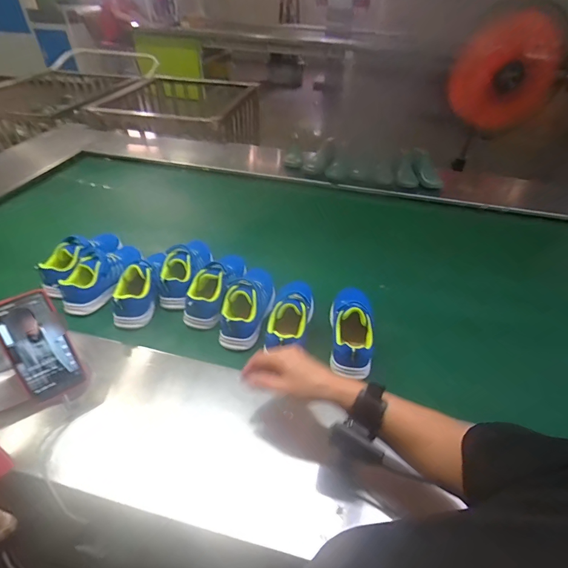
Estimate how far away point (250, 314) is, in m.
0.689
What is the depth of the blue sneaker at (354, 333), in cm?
68.4
